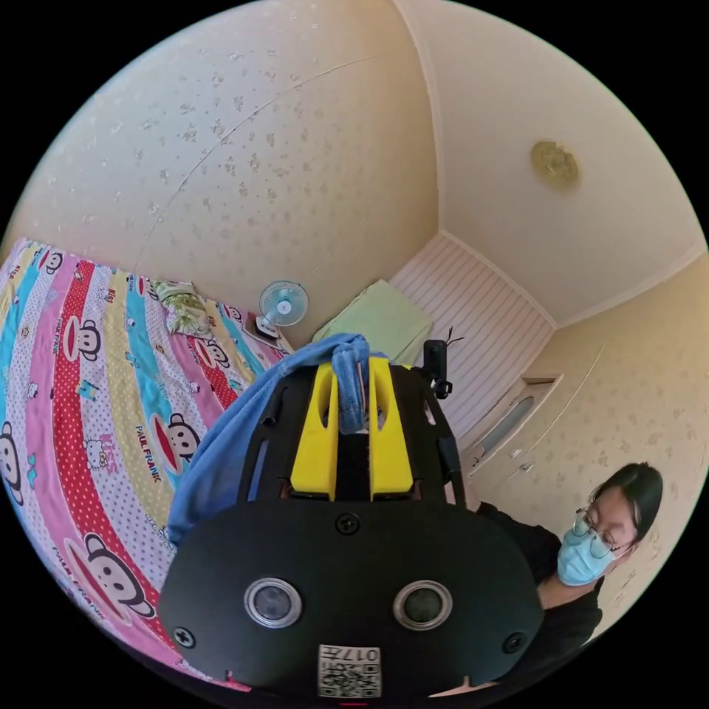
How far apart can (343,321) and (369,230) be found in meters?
1.030

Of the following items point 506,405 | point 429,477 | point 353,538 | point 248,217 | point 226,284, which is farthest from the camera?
point 506,405

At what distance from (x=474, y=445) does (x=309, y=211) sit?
270.3cm

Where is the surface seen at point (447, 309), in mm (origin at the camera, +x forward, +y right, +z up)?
(2381, 1096, 650)

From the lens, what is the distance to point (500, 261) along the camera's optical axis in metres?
2.046

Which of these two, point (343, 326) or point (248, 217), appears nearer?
point (248, 217)

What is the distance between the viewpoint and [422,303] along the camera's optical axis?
246.3 centimetres

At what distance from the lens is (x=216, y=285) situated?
1107mm

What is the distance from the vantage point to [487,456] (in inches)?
60.09

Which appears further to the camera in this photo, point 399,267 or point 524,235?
point 399,267

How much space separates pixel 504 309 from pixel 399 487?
288.6 centimetres

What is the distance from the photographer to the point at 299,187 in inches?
38.28

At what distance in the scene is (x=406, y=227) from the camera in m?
1.948

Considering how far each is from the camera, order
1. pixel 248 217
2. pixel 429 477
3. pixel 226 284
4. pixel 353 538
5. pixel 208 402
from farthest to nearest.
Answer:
pixel 226 284
pixel 248 217
pixel 208 402
pixel 429 477
pixel 353 538

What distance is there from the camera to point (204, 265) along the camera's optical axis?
3.117 feet

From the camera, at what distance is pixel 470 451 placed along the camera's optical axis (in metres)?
1.984

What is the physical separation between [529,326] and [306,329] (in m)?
2.727

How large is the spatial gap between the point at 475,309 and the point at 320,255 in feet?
6.284

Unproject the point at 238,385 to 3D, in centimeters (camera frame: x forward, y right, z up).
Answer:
(86.0, -55.2, -10.5)

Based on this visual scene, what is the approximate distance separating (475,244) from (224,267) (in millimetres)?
2740

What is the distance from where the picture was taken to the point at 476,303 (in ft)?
7.513

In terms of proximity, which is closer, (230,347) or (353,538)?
(353,538)

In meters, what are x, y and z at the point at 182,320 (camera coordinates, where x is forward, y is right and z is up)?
(0.745, -0.810, 0.193)
